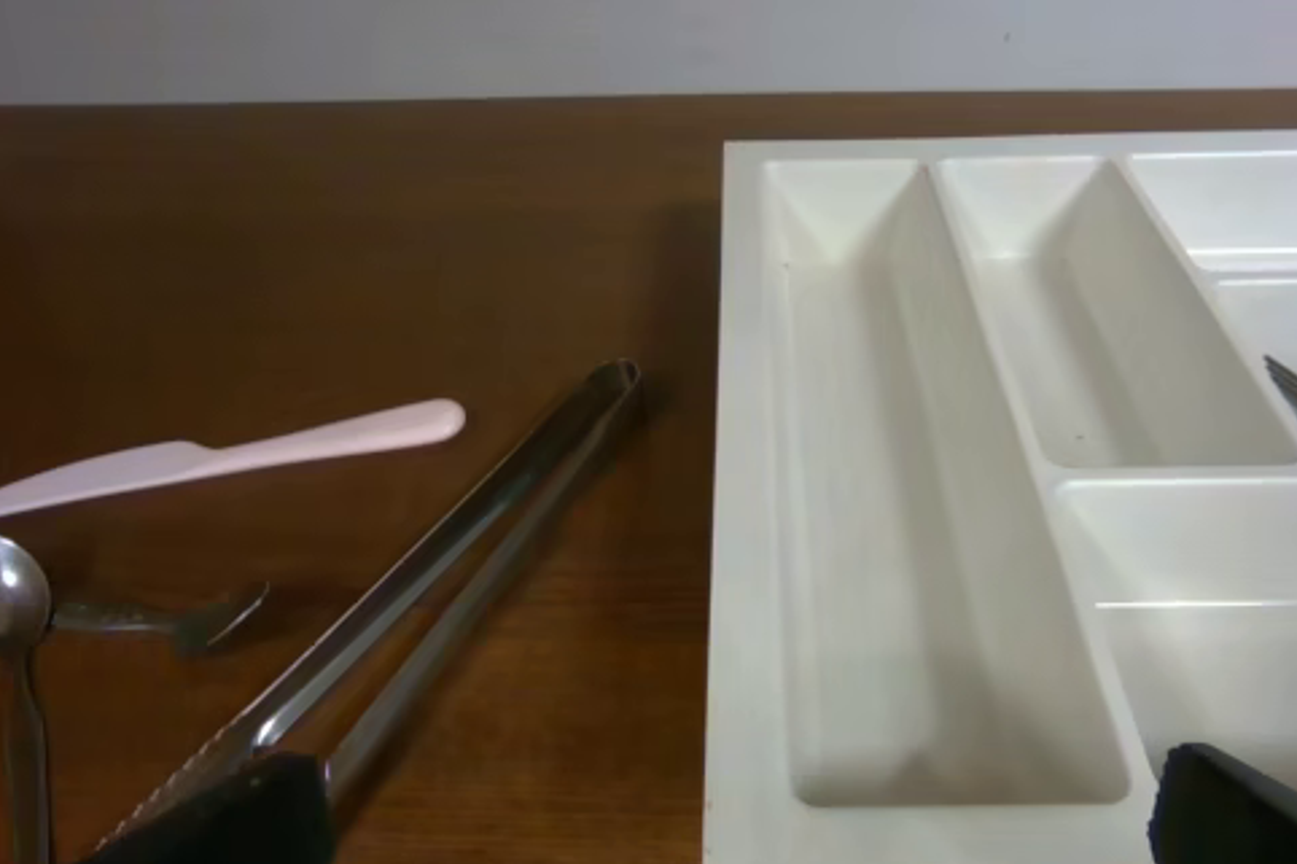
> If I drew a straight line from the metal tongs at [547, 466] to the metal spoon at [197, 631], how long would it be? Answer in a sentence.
Taking depth into account, the metal tongs at [547, 466] and the metal spoon at [197, 631] are 12.3cm apart.
